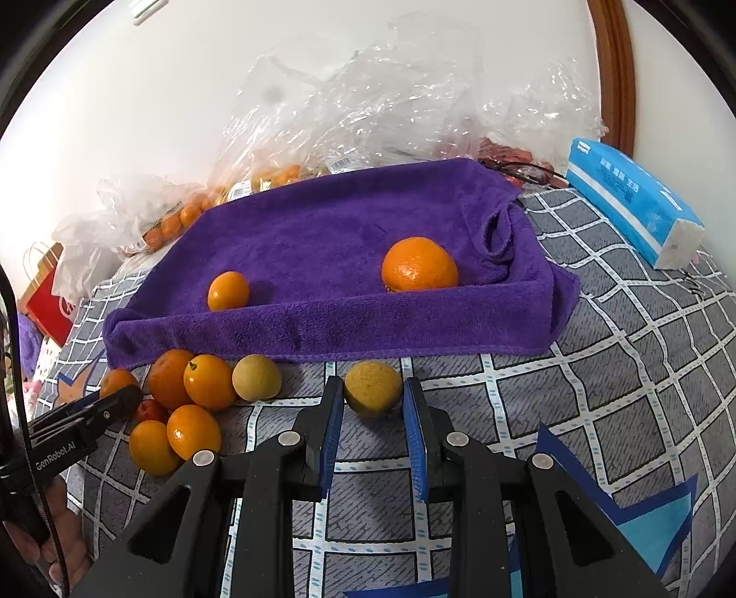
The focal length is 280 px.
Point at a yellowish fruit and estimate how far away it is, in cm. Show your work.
Location: (373, 389)
Endpoints: (373, 360), (373, 417)
Apparent size = 417 - 360 = 57 px
True size ~ 2.4 cm
Depth = focal length * true size / apparent size = 280 * 2.4 / 57 = 11.8 cm
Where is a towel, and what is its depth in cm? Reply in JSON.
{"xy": [345, 258], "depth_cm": 22.0}
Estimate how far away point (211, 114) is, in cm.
33.6
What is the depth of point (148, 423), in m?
0.116
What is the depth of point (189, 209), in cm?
37.6
